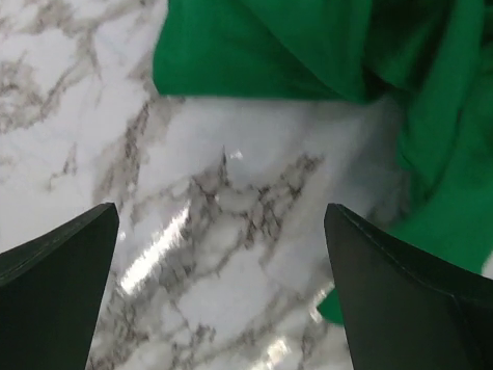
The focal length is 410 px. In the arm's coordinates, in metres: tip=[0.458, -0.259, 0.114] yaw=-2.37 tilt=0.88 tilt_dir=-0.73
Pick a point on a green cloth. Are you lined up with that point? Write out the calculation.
Green cloth: pixel (433, 6)
Where the gripper would land if it went straight down: (237, 194)
Offset right in the picture ≈ 0.083 m
Offset up in the picture ≈ 0.080 m
Picture right, in the arm's axes = (cos(yaw), sin(yaw)) = (cos(-2.37), sin(-2.37)) = (-0.717, -0.697)
Picture up, in the arm's axes = (-sin(yaw), cos(yaw)) = (0.697, -0.717)
Move = offset right · picture right + offset up · picture up = 0.083 · (-0.717, -0.697) + 0.080 · (0.697, -0.717) = (-0.004, -0.115) m
Target = tip + move = (0.458, -0.259) + (-0.004, -0.115) = (0.454, -0.374) m
Distance to move = √((-0.004)² + (-0.115)²) = 0.115 m
Lined up (within 0.02 m)? 0.115 ≥ 0.02, so no
